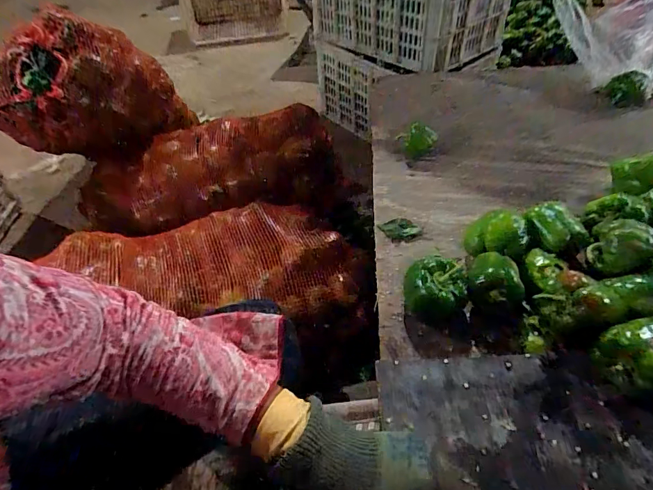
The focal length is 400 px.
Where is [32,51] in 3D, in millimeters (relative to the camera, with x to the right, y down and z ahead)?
(-604, -397, 782)

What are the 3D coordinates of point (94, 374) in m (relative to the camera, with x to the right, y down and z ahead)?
(-0.166, 0.092, 0.283)

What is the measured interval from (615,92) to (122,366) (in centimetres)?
100.7

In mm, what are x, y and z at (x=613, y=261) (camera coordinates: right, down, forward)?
(356, 20, 503)

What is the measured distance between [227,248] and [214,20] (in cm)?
170.0

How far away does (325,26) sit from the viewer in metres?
1.31

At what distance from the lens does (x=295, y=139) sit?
98.9 centimetres

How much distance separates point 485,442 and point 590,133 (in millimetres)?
707

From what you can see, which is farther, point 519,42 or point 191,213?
point 519,42

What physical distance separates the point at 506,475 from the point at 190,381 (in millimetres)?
293

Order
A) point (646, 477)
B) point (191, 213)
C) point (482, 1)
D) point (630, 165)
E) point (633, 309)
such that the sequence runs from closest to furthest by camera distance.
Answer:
point (646, 477) → point (633, 309) → point (630, 165) → point (191, 213) → point (482, 1)

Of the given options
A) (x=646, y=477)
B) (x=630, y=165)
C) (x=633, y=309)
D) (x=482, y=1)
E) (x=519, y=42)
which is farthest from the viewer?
(x=519, y=42)

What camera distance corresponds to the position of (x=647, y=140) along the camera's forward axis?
78.3cm

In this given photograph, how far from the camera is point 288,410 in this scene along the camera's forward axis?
1.019 ft

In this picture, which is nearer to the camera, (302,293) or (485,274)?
(485,274)

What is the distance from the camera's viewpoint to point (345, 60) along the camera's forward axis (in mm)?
1264

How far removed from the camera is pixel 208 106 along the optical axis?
1.88 meters

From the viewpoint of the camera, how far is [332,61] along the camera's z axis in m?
1.33

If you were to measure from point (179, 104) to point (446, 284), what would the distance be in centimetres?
98.4

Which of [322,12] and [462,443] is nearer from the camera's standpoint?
[462,443]

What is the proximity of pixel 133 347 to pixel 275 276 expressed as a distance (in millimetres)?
423

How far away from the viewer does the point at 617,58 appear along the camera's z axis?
2.789 ft

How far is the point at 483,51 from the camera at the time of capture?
1.18 meters
